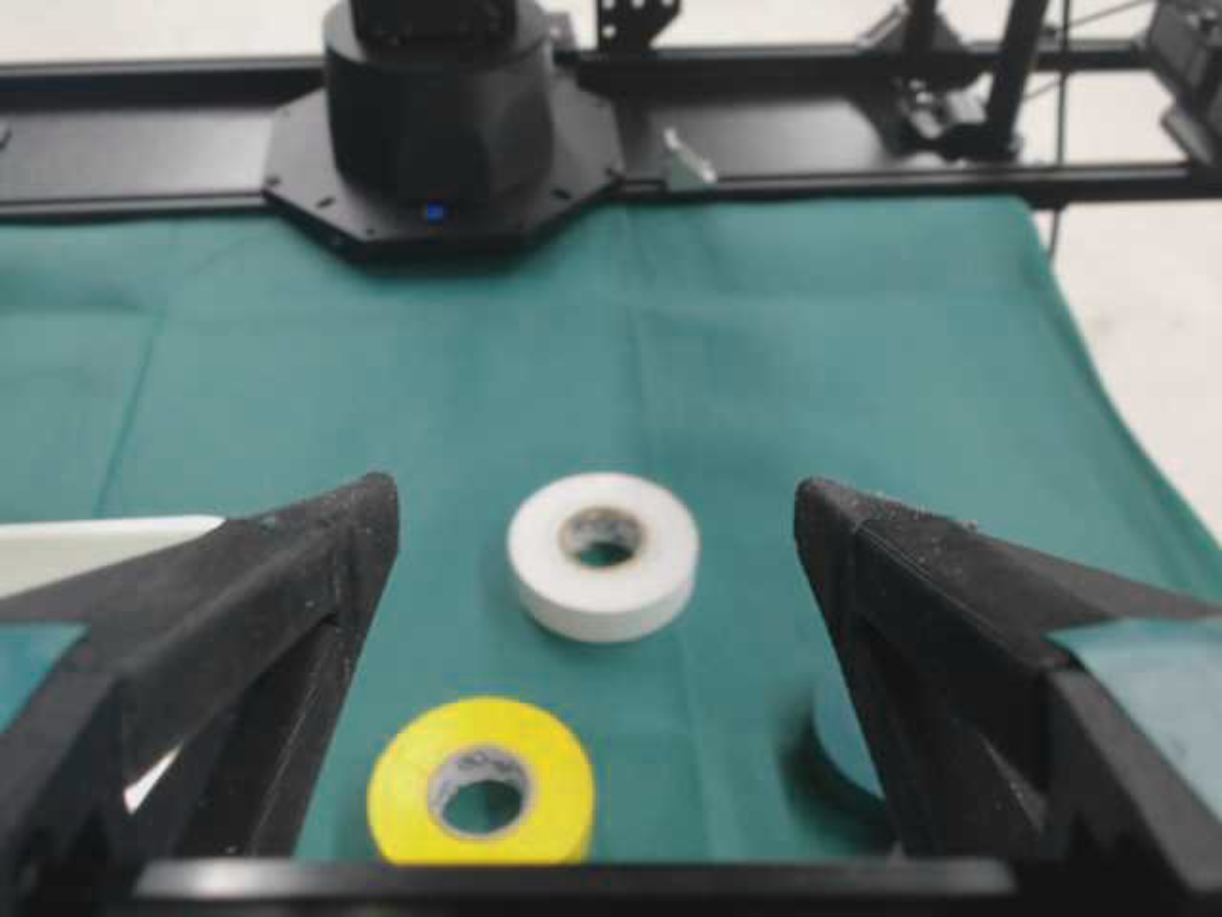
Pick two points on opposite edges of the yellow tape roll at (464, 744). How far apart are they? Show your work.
Actual size ≈ 7.5 cm
Opposite edges: (371, 781), (592, 781)
Size in the image = 592 - 371 = 221 px
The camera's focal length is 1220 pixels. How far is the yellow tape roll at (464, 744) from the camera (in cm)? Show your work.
Distance = focal length * actual size / size in the image = 1220 * 7.5 / 221 = 41.4 cm
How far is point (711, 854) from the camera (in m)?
0.412
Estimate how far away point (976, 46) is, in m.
0.852
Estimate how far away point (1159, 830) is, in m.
0.087
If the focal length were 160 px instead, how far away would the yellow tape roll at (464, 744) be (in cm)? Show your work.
Distance = focal length * actual size / size in the image = 160 * 7.5 / 221 = 5.4 cm
